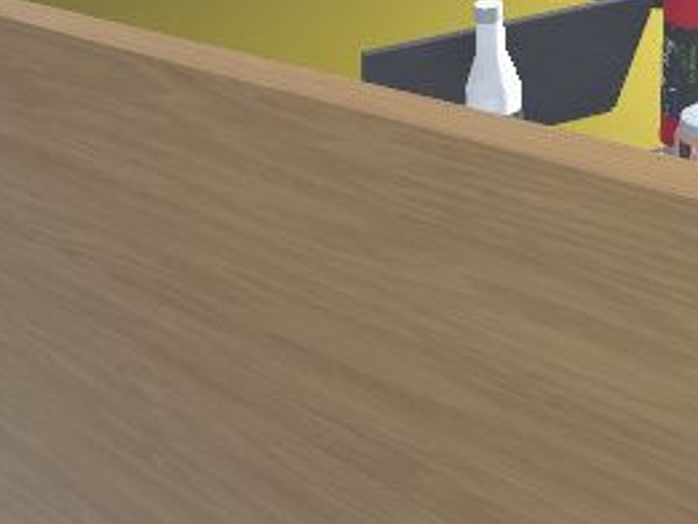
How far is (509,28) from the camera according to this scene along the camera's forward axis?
1.18 metres

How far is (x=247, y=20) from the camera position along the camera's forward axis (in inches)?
73.45

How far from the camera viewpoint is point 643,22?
1.24m

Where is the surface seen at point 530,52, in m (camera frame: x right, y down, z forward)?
(0.209, -0.241, 1.227)

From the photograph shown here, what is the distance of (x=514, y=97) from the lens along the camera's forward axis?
1.15 meters

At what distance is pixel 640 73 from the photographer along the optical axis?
4.836 ft

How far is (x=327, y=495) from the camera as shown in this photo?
1.785 ft

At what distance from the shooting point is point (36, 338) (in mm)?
715

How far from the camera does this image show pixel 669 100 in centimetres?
125.5

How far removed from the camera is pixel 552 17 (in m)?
1.18
